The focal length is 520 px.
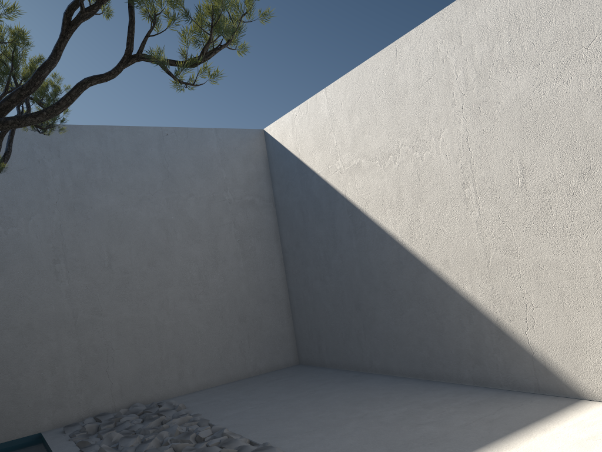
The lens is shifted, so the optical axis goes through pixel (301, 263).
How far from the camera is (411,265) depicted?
431 cm

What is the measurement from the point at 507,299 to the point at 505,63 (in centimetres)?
157

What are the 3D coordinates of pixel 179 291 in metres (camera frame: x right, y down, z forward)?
(-1.25, 0.29, 5.33)

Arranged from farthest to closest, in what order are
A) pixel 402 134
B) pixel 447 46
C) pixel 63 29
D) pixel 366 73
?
pixel 366 73 → pixel 402 134 → pixel 447 46 → pixel 63 29

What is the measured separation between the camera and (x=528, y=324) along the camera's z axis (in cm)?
347

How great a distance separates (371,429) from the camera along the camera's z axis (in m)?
3.24

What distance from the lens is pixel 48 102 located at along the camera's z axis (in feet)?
8.69

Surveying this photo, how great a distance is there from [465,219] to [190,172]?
301 centimetres

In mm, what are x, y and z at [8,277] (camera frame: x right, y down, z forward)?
(-2550, 120, 4534)

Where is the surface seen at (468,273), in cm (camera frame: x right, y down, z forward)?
(123, 7, 383)

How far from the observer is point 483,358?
380 centimetres

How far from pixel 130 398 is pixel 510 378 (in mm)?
3406

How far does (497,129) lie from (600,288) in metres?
1.21

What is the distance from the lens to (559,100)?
3.12 m

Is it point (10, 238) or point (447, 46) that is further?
point (10, 238)

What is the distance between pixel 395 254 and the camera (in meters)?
4.45

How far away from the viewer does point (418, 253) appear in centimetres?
423

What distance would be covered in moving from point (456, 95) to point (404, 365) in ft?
7.36

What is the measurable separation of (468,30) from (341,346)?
3051 mm

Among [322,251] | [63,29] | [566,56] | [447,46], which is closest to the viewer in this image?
[63,29]

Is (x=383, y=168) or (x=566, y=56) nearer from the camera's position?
(x=566, y=56)

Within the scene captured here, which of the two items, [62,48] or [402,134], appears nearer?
[62,48]

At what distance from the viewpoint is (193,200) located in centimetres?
551
